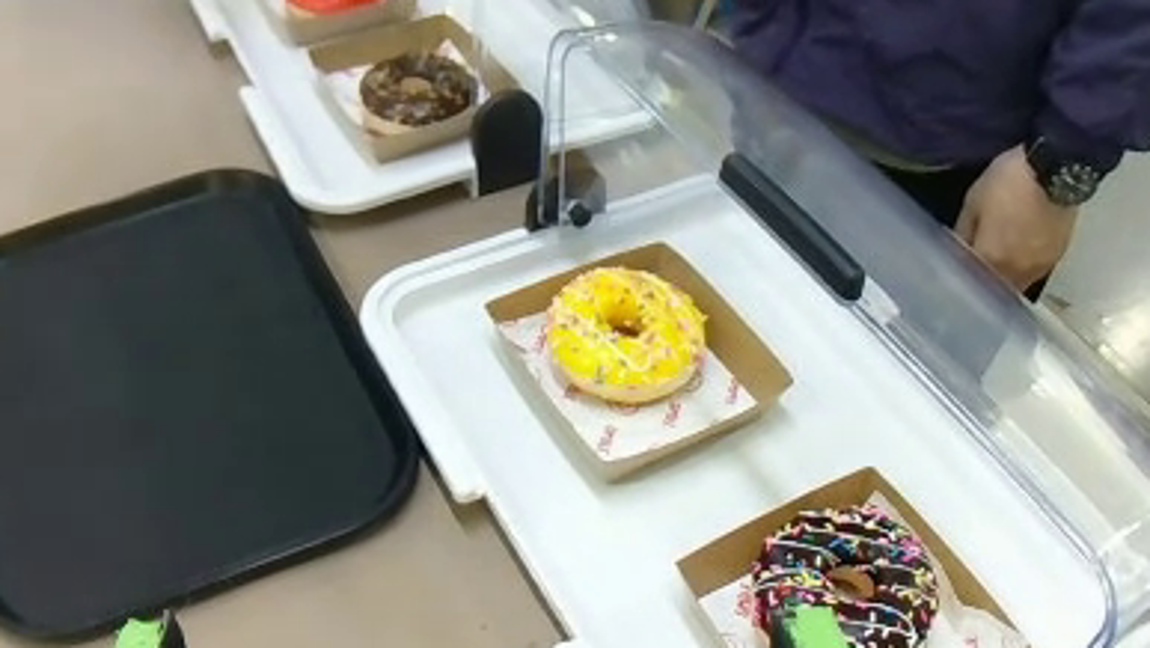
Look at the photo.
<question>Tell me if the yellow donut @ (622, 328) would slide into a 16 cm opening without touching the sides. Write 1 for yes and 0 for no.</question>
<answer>1</answer>
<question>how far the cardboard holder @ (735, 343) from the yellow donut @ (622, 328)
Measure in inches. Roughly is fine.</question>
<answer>3 in.</answer>
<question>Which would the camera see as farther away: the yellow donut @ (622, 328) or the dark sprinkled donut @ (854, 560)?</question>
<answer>The yellow donut.</answer>
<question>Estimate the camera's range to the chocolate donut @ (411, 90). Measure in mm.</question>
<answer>813 mm.</answer>
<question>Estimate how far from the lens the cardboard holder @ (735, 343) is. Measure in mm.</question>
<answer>633 mm.</answer>
